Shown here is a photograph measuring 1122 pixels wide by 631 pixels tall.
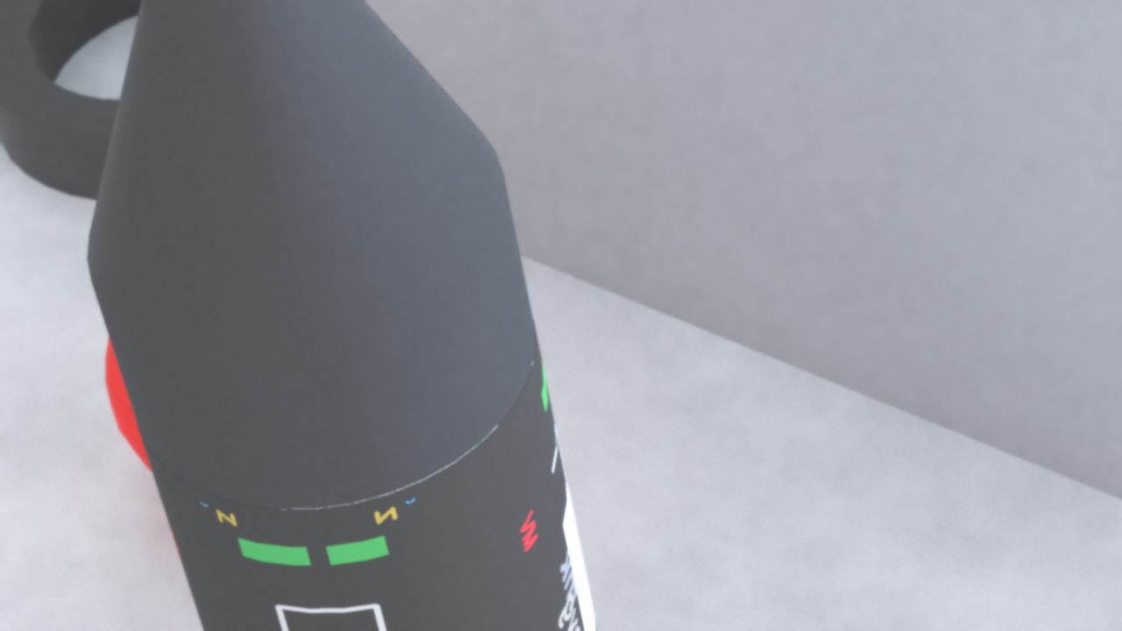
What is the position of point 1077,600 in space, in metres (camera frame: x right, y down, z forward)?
(0.117, 0.065, 0.731)

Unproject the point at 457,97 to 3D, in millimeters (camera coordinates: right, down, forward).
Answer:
(-26, -55, 821)

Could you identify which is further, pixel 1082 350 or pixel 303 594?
pixel 1082 350

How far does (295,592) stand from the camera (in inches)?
23.17

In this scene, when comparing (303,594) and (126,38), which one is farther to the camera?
(126,38)

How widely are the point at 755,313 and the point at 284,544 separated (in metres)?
0.24

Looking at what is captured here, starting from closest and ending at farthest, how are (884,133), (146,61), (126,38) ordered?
(146,61)
(884,133)
(126,38)

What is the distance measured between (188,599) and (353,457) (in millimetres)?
218

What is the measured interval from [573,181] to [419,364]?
0.847 feet

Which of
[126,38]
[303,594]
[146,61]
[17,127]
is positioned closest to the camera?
[146,61]

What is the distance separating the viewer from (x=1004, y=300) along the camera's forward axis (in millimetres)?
734

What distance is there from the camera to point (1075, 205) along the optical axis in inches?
27.52

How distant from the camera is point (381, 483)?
571mm

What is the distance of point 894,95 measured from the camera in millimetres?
714

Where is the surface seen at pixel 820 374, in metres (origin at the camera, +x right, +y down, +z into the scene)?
(0.064, 0.015, 0.796)

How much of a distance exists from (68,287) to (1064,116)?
0.30 metres

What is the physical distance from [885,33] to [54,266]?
10.71 inches

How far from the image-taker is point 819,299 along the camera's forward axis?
778 mm

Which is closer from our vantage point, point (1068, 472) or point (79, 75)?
point (1068, 472)

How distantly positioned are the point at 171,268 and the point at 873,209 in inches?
9.41

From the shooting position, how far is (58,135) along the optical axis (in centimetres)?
87.9

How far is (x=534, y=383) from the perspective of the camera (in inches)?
23.36

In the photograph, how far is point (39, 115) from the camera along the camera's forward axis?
0.88m
